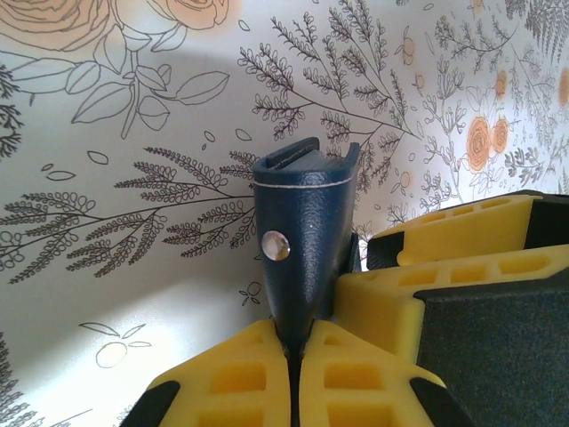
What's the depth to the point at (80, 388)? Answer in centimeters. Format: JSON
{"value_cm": 9.8}
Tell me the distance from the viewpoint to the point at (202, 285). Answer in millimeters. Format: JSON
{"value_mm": 120}
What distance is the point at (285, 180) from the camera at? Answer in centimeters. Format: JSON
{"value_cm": 7.0}
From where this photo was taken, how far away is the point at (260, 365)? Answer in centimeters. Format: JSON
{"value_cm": 6.9}
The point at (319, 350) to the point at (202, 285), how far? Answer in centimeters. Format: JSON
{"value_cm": 5.9}
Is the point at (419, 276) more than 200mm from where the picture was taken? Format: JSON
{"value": false}
